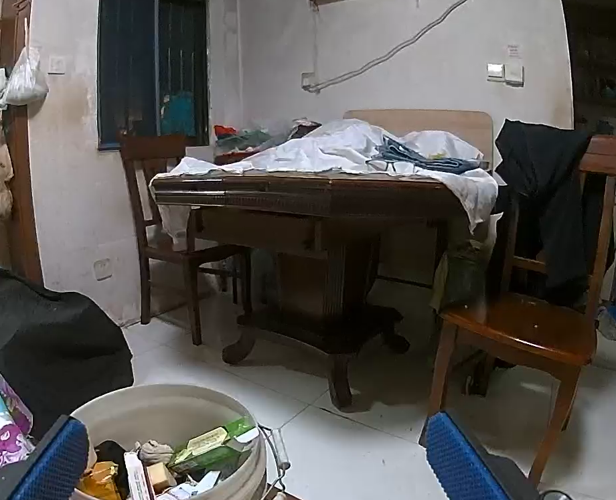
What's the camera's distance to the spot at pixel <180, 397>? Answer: 0.48 meters
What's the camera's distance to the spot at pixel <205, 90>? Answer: 2.27 meters
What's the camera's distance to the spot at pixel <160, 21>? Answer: 1.88 meters
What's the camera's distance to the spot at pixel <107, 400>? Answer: 0.45 meters
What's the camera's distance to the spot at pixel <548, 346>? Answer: 0.76 meters
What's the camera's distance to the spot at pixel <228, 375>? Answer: 1.40 meters
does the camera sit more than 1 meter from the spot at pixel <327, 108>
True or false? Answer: true
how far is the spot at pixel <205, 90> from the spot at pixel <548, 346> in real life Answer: 2.20 meters
